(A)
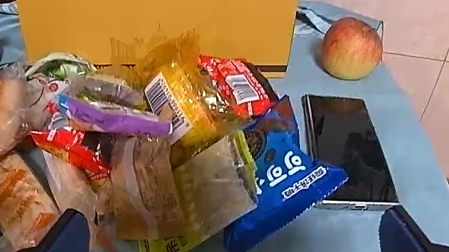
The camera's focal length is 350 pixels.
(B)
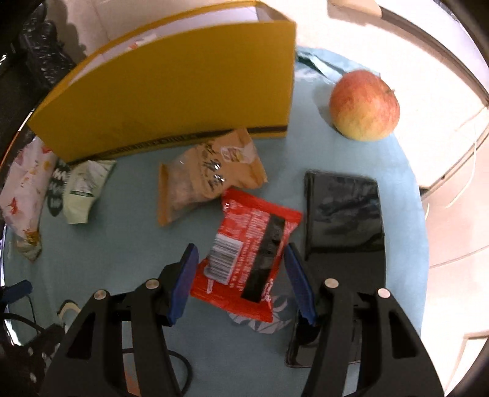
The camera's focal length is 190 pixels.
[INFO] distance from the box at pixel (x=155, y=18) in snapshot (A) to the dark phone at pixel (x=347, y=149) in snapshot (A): 9.5 inches
